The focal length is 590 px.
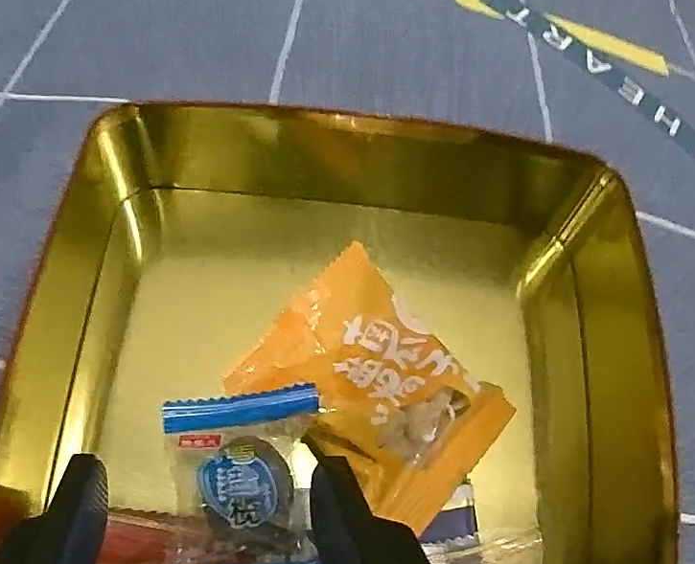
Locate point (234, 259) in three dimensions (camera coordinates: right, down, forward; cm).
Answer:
(-3.9, -0.8, 20.3)

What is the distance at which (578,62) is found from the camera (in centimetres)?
28.9

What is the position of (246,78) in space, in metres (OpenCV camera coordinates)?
(-0.042, -0.091, 0.250)

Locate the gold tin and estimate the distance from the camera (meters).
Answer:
(616, 282), 0.183 meters

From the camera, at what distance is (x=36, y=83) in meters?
0.238

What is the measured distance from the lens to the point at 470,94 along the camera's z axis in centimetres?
26.2

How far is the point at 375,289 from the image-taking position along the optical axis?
185 millimetres

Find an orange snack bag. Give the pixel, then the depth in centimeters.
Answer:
(372, 379), 16.6 centimeters

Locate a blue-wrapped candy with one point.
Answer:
[243,508]

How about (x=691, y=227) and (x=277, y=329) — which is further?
(x=691, y=227)

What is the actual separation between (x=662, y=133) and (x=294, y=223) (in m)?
0.206

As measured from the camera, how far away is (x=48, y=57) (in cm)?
24.7

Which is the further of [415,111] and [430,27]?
[430,27]

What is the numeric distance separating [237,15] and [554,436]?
9.32 inches

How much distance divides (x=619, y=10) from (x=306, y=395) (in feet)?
1.077

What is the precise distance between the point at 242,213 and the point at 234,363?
0.189ft

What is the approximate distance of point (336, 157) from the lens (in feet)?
0.639

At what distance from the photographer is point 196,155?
19.4cm

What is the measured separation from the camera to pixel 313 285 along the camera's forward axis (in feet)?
0.601
